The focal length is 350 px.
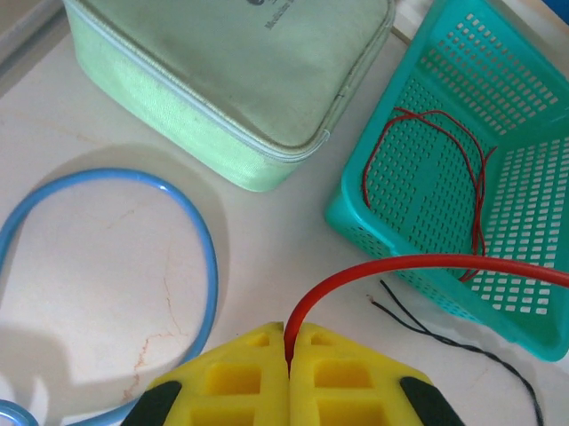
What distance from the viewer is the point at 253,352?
7.5 centimetres

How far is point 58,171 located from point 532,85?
1.780ft

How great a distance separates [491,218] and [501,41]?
0.718 feet

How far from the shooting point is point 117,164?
0.295 m

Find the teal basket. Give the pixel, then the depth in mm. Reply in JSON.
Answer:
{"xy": [533, 71], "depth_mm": 434}

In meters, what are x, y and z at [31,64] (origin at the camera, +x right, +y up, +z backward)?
(-0.213, 0.125, -0.291)

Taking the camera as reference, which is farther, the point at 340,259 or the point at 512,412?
the point at 512,412

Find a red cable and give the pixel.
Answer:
(400,262)

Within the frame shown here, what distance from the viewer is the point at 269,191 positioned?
34.8 cm

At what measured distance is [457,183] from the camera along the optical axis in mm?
455

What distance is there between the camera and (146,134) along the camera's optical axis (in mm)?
312

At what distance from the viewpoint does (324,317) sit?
336mm

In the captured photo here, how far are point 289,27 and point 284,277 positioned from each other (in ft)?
0.728

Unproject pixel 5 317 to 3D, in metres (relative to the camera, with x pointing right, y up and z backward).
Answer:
(-0.194, -0.073, -0.240)

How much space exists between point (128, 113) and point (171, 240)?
12.2 centimetres

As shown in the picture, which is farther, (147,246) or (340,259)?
(340,259)

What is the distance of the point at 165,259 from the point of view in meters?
0.291

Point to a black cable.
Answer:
[444, 339]

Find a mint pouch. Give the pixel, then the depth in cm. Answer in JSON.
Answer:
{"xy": [222, 80], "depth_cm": 25.6}

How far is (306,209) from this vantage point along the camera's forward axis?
0.359 meters
